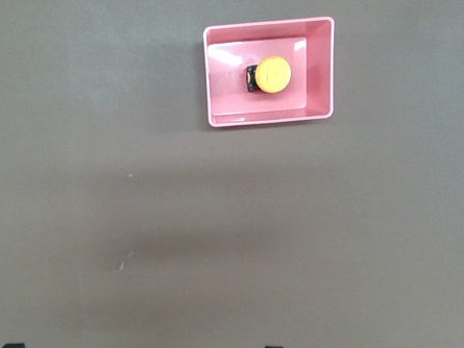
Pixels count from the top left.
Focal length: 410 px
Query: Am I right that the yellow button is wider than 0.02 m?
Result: yes
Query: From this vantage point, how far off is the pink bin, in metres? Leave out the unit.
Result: 0.511
